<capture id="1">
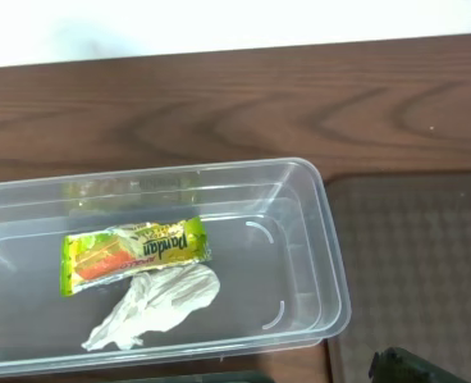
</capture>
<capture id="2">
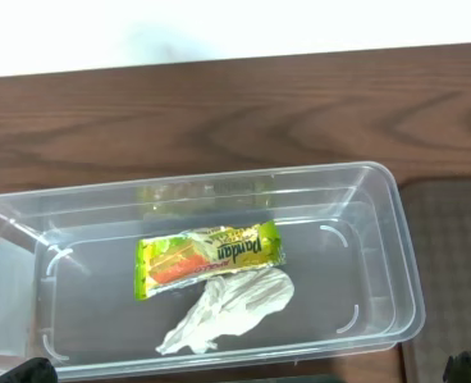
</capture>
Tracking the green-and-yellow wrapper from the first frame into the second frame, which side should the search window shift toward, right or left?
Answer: right
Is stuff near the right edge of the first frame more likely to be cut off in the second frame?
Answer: yes
